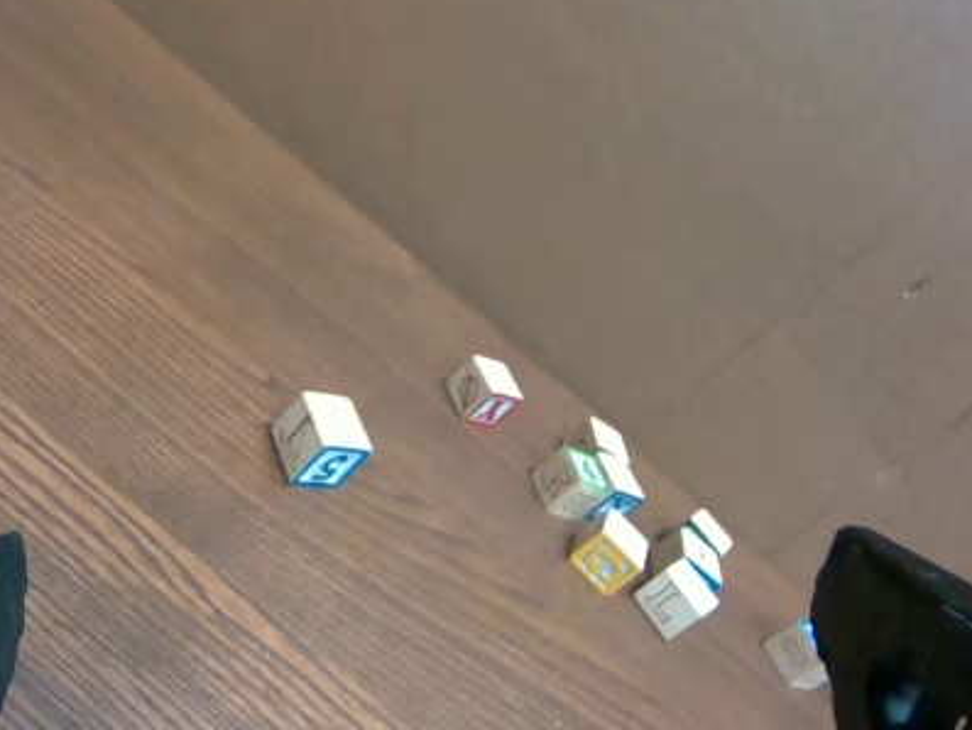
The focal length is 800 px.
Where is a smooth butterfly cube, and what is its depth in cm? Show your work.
Pixel: (613, 545)
Edges: (586, 527), (634, 576)
Size in the image = sqrt((634 - 586)**2 + (576 - 527)**2) = 69 px
Real size ~ 3.6 cm
Distance from the camera = focal length * real size / size in the image = 800 * 3.6 / 69 = 41.7 cm
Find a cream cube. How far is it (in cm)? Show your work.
Pixel: (319, 432)
Edges: (302, 398), (339, 483)
Size in the image = sqrt((339 - 302)**2 + (483 - 398)**2) = 93 px
Real size ~ 4.3 cm
Distance from the camera = focal length * real size / size in the image = 800 * 4.3 / 93 = 37.0 cm
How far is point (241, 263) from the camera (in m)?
0.47
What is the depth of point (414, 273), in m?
0.61
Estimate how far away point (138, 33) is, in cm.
62.1
